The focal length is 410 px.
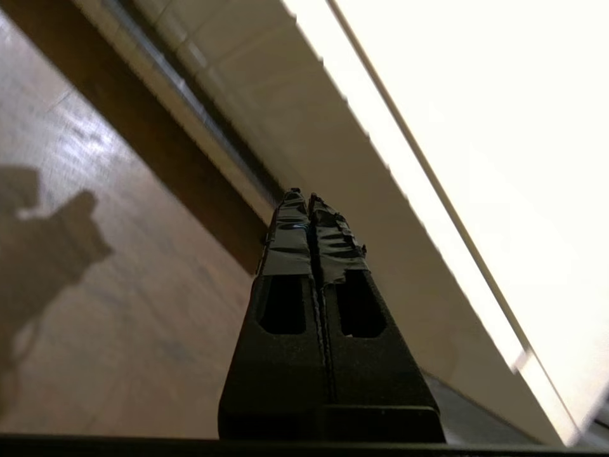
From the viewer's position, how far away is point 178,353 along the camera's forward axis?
61.6 centimetres

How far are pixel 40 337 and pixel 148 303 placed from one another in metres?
0.14

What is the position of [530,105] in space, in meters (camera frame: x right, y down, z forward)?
(0.134, -0.074, 0.257)

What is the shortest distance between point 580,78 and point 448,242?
143mm

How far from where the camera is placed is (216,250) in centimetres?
61.9

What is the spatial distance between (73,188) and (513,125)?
1.612 ft

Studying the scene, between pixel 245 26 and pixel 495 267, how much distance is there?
0.674ft

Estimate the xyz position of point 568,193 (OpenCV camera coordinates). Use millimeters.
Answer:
(177, -23, 291)

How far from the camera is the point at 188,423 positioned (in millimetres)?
643

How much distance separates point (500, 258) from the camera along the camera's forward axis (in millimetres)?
268

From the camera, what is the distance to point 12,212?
0.47 meters

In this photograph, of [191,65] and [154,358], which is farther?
[154,358]

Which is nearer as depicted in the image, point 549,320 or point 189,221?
point 549,320

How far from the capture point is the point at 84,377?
55.0 centimetres

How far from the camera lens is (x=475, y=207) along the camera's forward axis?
0.815ft

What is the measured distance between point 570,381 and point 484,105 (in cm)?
24.0

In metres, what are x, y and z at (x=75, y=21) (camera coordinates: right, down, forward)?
(-0.280, -0.254, 0.477)

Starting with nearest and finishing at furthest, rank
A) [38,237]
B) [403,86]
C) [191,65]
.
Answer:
[403,86]
[191,65]
[38,237]

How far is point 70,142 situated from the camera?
0.50 m

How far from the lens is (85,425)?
0.56 m

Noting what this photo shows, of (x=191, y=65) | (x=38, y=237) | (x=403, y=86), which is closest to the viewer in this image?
(x=403, y=86)

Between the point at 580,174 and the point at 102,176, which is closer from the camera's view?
the point at 580,174

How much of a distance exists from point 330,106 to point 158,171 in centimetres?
40.7
